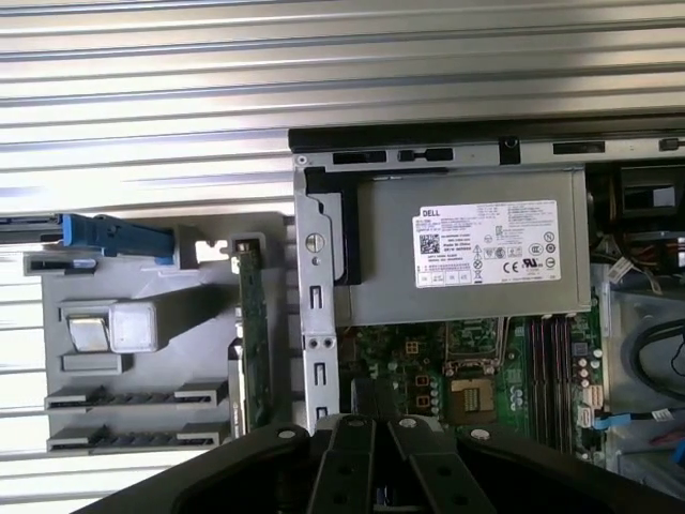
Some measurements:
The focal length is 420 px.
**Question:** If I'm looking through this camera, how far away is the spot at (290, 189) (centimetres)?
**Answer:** 37.6 cm

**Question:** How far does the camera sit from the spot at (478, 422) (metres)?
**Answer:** 0.367 m

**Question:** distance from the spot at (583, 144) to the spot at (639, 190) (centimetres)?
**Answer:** 4.6 cm

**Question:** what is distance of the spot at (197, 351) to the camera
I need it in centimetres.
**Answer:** 37.1 cm

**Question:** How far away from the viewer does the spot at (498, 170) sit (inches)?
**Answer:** 8.7 in

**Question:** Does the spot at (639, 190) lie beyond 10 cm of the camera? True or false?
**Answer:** true

